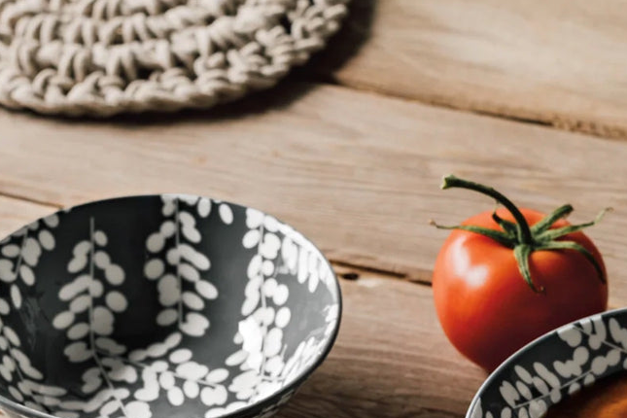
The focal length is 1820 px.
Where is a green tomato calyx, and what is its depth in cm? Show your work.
Pixel: (525, 231)
Edge pixels: (441, 188), (605, 275)
Size in pixels = sqrt((605 - 441)^2 + (275 - 188)^2) = 186 px
Actual size: about 7.4 cm
Distance = focal length * actual size / size in pixels = 1820 * 7.4 / 186 = 72.4 cm
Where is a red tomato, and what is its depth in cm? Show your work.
Pixel: (503, 284)
Edge pixels: (436, 310), (596, 248)
Size in pixels = sqrt((596 - 436)^2 + (310 - 248)^2) = 172 px
Actual size: about 6.8 cm
Distance = focal length * actual size / size in pixels = 1820 * 6.8 / 172 = 72.0 cm
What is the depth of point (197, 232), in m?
0.78
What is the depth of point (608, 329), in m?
0.69
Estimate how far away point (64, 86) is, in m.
0.90
